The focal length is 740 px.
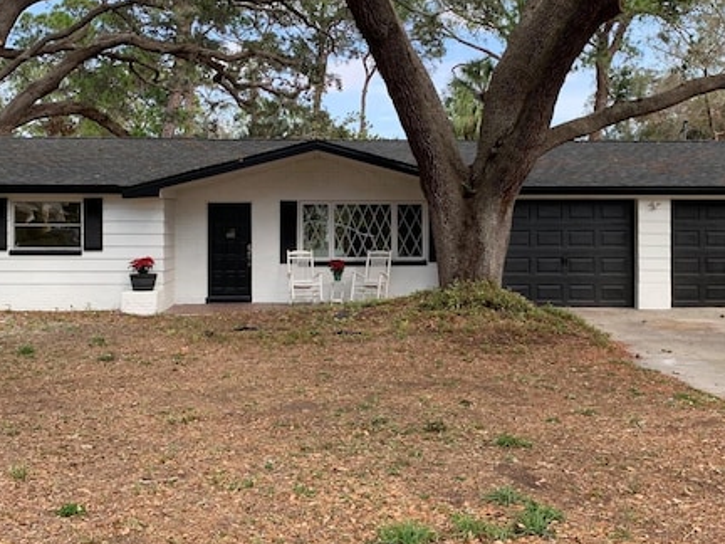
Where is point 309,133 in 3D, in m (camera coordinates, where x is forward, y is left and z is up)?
(20.62, 1.48, 3.88)

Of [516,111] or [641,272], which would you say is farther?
[641,272]

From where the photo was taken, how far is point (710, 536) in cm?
356

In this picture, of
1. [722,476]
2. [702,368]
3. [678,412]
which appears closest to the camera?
[722,476]

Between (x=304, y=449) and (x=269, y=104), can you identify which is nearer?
(x=304, y=449)

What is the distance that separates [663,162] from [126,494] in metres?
13.3

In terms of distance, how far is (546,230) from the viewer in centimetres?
1389

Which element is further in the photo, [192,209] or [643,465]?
[192,209]

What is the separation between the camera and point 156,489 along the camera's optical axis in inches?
166

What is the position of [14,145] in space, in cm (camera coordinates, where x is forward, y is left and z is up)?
(1526, 718, 262)

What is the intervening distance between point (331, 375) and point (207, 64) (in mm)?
13407

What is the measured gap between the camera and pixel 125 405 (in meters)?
6.23

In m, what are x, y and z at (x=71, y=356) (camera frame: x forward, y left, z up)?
(8.61, 3.33, -0.96)

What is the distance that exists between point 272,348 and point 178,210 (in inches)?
235

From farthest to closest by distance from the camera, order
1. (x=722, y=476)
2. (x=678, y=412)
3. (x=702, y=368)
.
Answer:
(x=702, y=368)
(x=678, y=412)
(x=722, y=476)

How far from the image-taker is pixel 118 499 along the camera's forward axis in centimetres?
408

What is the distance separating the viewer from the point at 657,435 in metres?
5.25

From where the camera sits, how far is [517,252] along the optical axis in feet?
45.6

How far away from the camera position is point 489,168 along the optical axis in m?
10.5

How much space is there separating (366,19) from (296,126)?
10.8 meters

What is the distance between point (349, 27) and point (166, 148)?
5.74 metres

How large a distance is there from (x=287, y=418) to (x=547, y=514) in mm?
2476

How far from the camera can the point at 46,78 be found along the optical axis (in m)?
18.4
